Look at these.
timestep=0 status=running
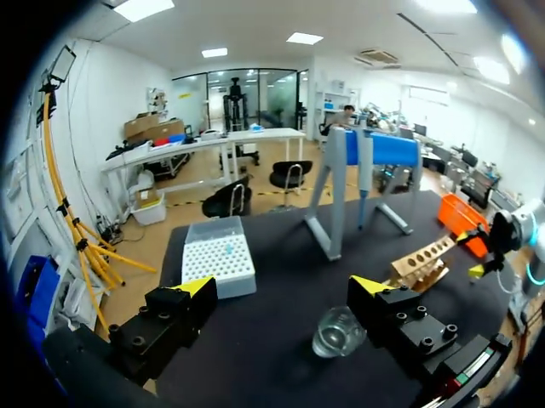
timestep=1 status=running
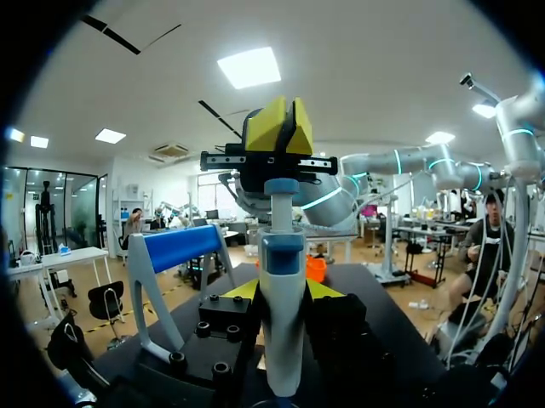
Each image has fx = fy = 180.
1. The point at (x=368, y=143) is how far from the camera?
The depth of the point at (x=368, y=143) is 378 centimetres.
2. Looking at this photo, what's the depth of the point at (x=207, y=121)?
The camera is separated from the point at (x=207, y=121) by 264 centimetres.
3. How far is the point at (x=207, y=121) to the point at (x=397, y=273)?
The point at (x=397, y=273) lies at a distance from the point at (x=207, y=121) of about 386 centimetres.
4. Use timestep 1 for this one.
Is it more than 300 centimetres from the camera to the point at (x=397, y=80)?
no
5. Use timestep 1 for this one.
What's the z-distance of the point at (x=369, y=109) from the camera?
The distance between the lens and the point at (x=369, y=109) is 236 centimetres.
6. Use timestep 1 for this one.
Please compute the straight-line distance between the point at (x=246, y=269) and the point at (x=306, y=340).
A straight line from the point at (x=246, y=269) to the point at (x=306, y=340) would be 59 centimetres long.
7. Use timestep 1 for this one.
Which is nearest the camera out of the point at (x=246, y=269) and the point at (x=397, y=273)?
Looking at the point at (x=246, y=269) and the point at (x=397, y=273), the camera sits closer to the point at (x=246, y=269).
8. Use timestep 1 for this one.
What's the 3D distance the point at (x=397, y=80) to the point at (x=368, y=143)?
Going straight from the point at (x=397, y=80) to the point at (x=368, y=143) covers 238 centimetres.
